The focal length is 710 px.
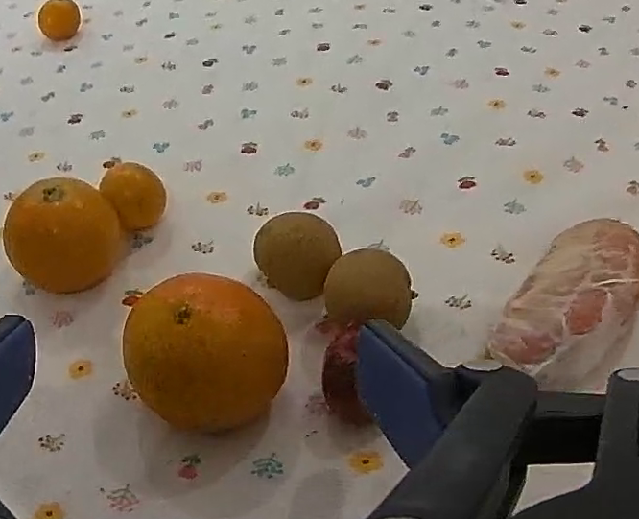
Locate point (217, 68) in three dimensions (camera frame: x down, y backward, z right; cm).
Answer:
(-8.9, -32.7, -4.7)

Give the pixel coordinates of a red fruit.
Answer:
[341,374]

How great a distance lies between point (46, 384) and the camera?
0.193 meters

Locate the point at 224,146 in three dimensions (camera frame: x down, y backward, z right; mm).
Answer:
(-44, -278, -37)

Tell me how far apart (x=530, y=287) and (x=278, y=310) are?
74 mm

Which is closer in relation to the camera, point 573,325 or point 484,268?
point 573,325

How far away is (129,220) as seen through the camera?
0.234 m

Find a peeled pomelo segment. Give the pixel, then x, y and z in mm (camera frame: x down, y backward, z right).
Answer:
(571,299), at (12, -186, 68)

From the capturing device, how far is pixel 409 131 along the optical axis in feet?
0.909

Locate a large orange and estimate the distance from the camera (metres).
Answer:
(203, 352), 0.165 metres

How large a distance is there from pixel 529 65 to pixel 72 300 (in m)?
0.223

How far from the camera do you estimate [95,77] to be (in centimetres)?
32.8

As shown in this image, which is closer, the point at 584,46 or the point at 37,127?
the point at 37,127

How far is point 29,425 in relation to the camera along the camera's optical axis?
0.182 meters

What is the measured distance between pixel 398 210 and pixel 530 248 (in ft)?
0.155

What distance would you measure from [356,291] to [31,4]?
340mm

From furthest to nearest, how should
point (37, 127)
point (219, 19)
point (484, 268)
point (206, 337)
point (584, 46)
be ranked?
1. point (219, 19)
2. point (584, 46)
3. point (37, 127)
4. point (484, 268)
5. point (206, 337)

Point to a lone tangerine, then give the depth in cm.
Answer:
(59, 19), 35.8 cm

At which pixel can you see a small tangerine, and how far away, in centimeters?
[134, 194], 23.2 centimeters

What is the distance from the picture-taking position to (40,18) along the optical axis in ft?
1.179

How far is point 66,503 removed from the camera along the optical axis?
0.164 m

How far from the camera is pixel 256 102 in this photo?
0.992 ft
